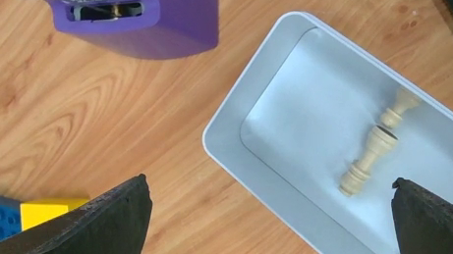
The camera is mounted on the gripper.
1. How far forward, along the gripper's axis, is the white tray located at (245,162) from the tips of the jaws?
8.0 centimeters
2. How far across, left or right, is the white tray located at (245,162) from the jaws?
left by 1.8 centimeters
